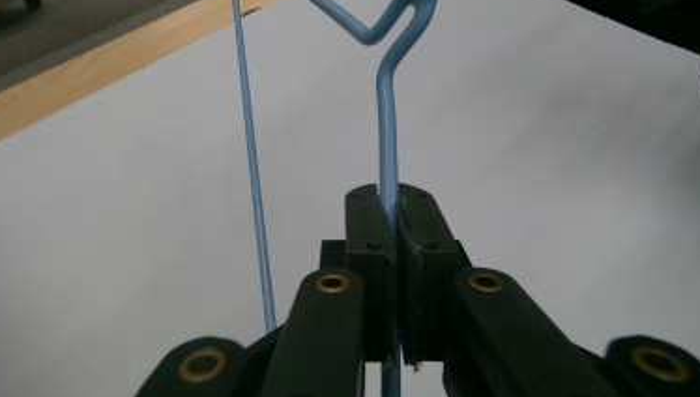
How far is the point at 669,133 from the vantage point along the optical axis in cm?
34.0

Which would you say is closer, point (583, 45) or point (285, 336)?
point (285, 336)

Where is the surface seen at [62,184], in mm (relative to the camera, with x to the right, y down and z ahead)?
(-222, -11, 308)

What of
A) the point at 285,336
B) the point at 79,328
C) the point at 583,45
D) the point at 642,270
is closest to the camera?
the point at 285,336

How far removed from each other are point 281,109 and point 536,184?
0.217 meters

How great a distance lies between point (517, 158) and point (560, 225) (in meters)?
0.064

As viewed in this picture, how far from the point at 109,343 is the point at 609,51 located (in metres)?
0.489

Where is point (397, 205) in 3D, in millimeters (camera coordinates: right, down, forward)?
(12, 2, 102)

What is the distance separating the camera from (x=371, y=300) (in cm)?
8.0

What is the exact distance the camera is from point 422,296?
0.080 metres

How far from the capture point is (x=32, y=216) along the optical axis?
293 millimetres

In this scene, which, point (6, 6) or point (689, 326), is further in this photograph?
point (6, 6)

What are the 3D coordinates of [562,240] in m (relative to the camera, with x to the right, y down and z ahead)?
(0.148, 0.029, 0.285)

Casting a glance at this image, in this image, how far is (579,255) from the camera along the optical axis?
27.9cm

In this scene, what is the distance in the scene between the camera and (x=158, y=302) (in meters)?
0.258

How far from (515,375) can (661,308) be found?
27.5 cm

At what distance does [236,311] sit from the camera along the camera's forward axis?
0.255 metres

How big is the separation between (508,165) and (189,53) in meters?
0.314

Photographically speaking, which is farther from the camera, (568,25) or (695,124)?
(568,25)

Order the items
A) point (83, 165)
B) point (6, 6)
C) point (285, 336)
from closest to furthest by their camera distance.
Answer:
point (285, 336) → point (83, 165) → point (6, 6)

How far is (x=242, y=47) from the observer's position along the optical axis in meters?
0.397

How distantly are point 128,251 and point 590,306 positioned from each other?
0.308 meters

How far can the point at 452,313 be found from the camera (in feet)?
0.244
